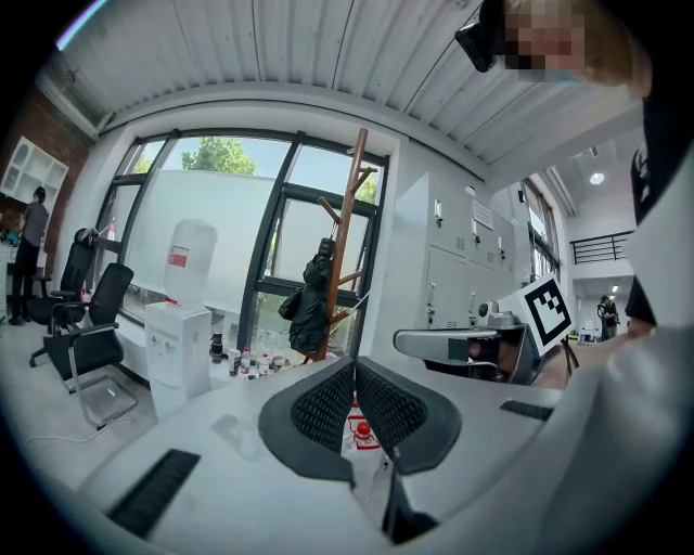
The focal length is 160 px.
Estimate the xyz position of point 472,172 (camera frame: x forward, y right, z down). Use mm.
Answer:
(1470, 1440, -1223)

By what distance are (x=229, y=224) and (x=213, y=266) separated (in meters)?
0.374

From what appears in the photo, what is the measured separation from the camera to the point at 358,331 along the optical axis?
4.274ft

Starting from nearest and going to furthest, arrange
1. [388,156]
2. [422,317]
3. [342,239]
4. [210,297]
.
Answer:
[342,239]
[422,317]
[210,297]
[388,156]

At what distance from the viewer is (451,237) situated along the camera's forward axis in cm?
75.9

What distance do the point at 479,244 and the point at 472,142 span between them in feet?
4.768

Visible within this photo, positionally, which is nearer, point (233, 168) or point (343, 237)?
point (343, 237)

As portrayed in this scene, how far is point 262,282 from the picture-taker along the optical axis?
1165 mm

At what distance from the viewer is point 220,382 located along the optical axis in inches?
32.03

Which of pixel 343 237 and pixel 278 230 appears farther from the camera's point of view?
pixel 278 230

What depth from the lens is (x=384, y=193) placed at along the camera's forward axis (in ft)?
4.697

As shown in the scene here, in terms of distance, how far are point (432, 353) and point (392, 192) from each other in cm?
139.3

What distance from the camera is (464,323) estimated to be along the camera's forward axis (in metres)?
0.738

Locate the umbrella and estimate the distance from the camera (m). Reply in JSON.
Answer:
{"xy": [311, 307], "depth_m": 0.375}

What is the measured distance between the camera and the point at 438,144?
4.178ft

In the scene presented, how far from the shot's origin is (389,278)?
3.394 feet

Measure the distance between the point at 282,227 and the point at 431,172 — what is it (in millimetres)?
1212

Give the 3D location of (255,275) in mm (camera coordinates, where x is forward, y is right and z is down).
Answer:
(1134, -709, -5)
